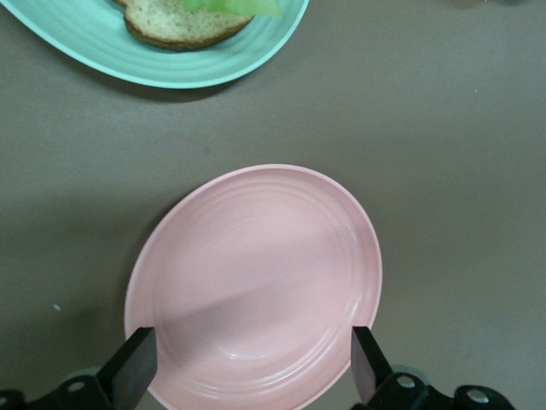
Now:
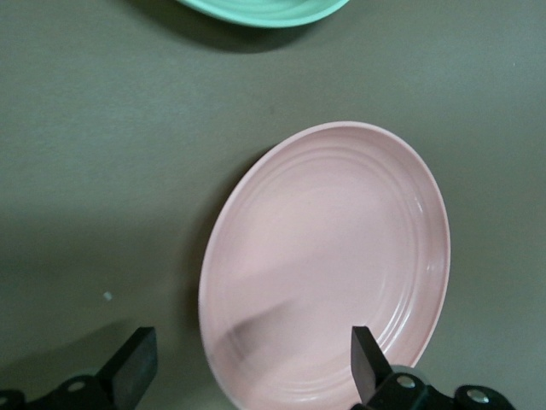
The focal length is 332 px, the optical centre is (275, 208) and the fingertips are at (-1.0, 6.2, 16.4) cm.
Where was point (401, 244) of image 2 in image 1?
[337, 266]
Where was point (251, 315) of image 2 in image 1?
[180, 320]
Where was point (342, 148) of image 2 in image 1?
[276, 183]
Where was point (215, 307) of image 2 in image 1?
[143, 313]
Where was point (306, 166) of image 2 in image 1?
[238, 199]
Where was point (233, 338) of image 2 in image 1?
[163, 338]
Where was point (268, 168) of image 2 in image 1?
[200, 201]
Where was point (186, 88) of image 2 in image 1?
[124, 135]
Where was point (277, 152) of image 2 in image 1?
[210, 187]
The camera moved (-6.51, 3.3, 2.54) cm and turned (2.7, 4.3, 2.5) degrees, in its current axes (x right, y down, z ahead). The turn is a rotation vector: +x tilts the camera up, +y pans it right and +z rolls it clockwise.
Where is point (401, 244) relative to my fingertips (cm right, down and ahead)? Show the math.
Same point in image 1: (337, 266)
Lens distortion: small
With the camera's turn undone = (337, 266) rotated by (-2.7, -4.3, -2.5) degrees = (315, 279)
Shift in x = 315 - 401 = -86 px
Pixels from centre = 315 - 275 = 40 px
Depth = (focal length * move right - pixels from centre * move ahead) / shift = (332 * (-6.51) - 40 * 2.54) / (-86) = (-2161.32 - 101.6) / (-86) = -2262.92 / (-86) = 26.3 cm
Right of the camera = (x - centre x) * depth / focal length = (401 - 275) * 26.3 / 332 = 10.0 cm
Down from the camera = (y - centre y) * depth / focal length = (244 - 208) * 26.3 / 332 = 2.9 cm
Offset = (right, down, depth) - fingertips = (10.0, 2.9, 26.3) - (-1.0, 6.2, 16.4) = (11.0, -3.3, 9.9) cm
Is that point where the fingertips would close? no
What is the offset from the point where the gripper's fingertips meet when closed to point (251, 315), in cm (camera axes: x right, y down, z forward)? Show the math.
Same point in image 1: (180, 320)
Lens distortion: small
With the camera's turn undone = (180, 320) rotated by (-2.7, -4.3, -2.5) degrees = (156, 346)
Shift in x = 156 - 251 = -95 px
Pixels from centre = 156 - 275 = -119 px
Depth = (focal length * move right - pixels from centre * move ahead) / shift = (332 * (-6.51) - (-119) * 2.54) / (-95) = (-2161.32 - (-302.26)) / (-95) = -1859.06 / (-95) = 19.6 cm
Right of the camera = (x - centre x) * depth / focal length = (251 - 275) * 19.6 / 332 = -1.4 cm
Down from the camera = (y - centre y) * depth / focal length = (315 - 208) * 19.6 / 332 = 6.3 cm
Offset = (right, down, depth) - fingertips = (-1.4, 6.3, 19.6) - (-1.0, 6.2, 16.4) = (-0.4, 0.1, 3.2) cm
Is that point where the fingertips would close? no
